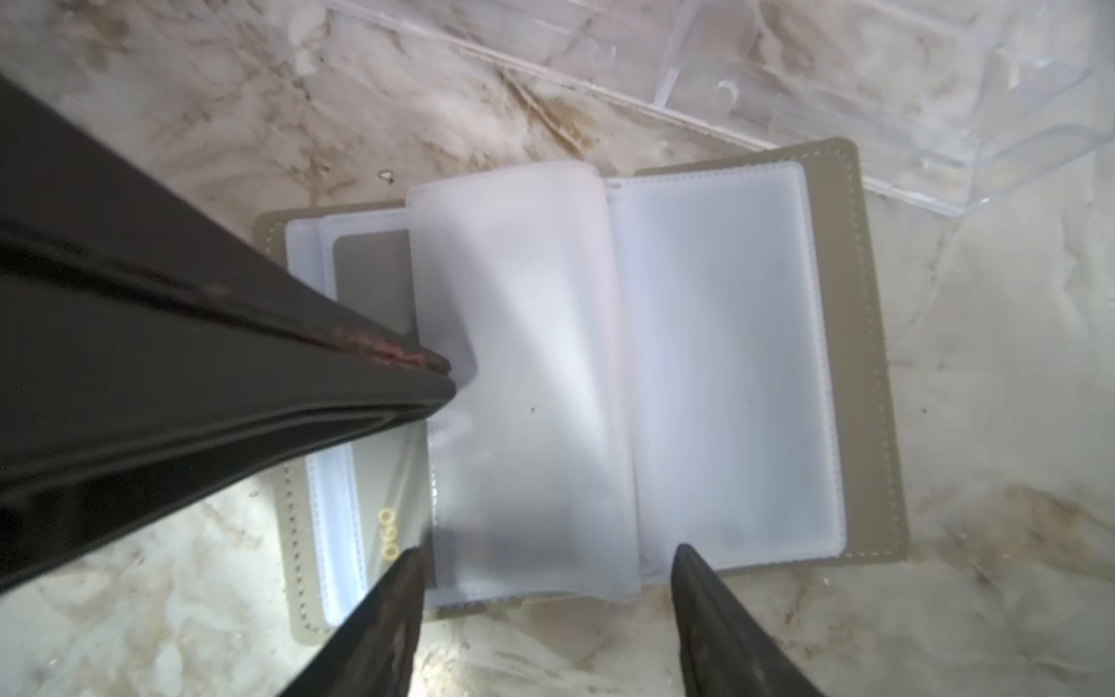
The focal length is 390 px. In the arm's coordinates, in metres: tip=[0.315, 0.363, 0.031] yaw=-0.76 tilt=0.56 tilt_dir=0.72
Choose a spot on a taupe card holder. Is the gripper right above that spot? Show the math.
Taupe card holder: pixel (867, 337)
Going straight down, the gripper lands at: (551, 569)
Offset right in the image ~ 0.092 m
Offset up in the image ~ 0.056 m
Image right, in the arm's axes = (cos(yaw), sin(yaw)) = (cos(-0.76), sin(-0.76)) = (0.725, -0.689)
Image up, in the arm's axes = (-sin(yaw), cos(yaw)) = (0.689, 0.725)
Move = offset right * image right + offset up * image up = 0.092 * (0.725, -0.689) + 0.056 * (0.689, 0.725) = (0.105, -0.023) m
New position = tip + move = (0.315, 0.363) + (0.105, -0.023) = (0.420, 0.340) m
Distance to move = sqrt(0.105**2 + (-0.023)**2) = 0.107 m
Lined up (within 0.02 m)? 0.107 >= 0.02, so no
